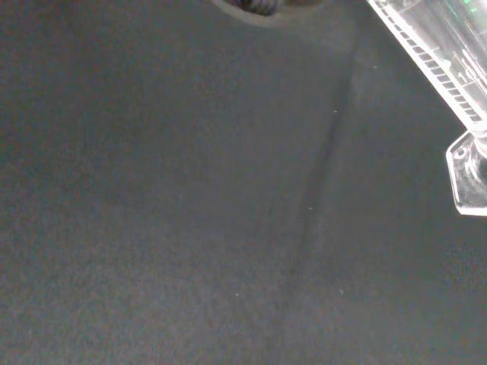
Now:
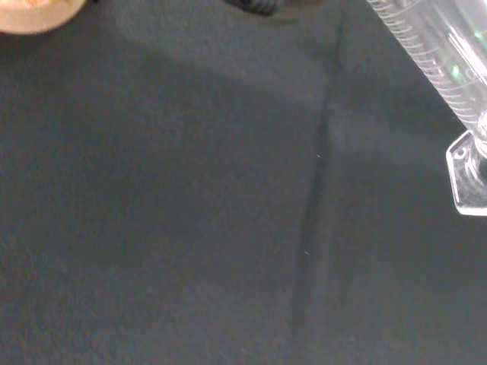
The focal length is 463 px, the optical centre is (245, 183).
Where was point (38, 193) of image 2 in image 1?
[43, 126]
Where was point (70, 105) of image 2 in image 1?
[81, 32]
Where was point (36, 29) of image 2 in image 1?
out of view
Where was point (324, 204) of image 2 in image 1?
[334, 162]
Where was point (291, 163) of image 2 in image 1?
[306, 116]
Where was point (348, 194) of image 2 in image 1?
[360, 153]
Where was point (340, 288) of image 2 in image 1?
[339, 245]
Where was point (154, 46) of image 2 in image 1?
out of view
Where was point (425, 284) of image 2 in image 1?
[420, 247]
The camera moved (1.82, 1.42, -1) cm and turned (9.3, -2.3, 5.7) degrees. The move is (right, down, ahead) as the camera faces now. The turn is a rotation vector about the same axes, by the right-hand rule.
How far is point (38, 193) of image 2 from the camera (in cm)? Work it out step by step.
Same point in image 1: (43, 126)
Lens distortion: small
With the camera's turn undone = (43, 126) rotated by (-9.3, 2.3, -5.7) degrees = (65, 221)
Parallax in y = 221 − 193 = 28 px
Pixels from centre = 221 − 183 = 38 px
Depth = (focal length × move down − pixels from centre × move ahead) / parallax = (463 × 1.42 − 38 × (-1)) / 28 = (657.46 − (-38)) / 28 = 695.46 / 28 = 24.8 cm
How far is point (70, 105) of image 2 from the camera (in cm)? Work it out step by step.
Same point in image 1: (81, 32)
Lens distortion: small
With the camera's turn undone = (81, 32) rotated by (-9.3, 2.3, -5.7) degrees = (97, 128)
Parallax in x = 97 − 70 = 27 px
Pixels from centre = 97 − 245 = -148 px
Depth = (focal length × move right − pixels from centre × move ahead) / parallax = (463 × 1.82 − (-148) × (-1)) / 27 = (842.66 − 148) / 27 = 694.66 / 27 = 25.7 cm
